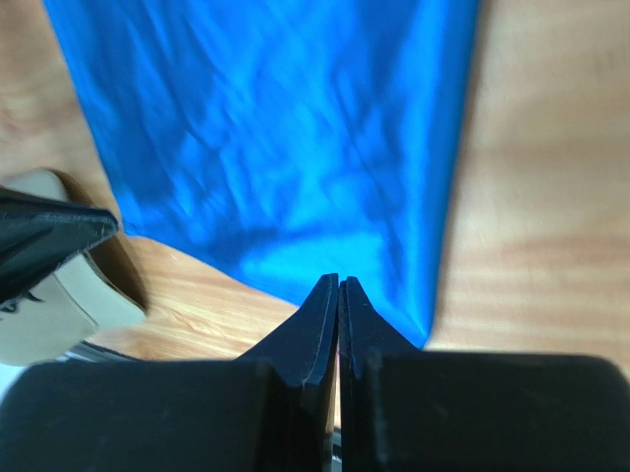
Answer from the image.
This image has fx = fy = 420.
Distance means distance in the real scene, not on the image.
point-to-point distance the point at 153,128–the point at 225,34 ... 9.2 cm
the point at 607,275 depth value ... 15.2 cm
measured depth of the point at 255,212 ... 24.7 cm
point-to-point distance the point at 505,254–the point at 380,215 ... 5.8 cm
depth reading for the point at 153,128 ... 26.4 cm
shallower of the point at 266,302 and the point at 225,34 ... The point at 225,34
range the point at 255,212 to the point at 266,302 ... 7.3 cm
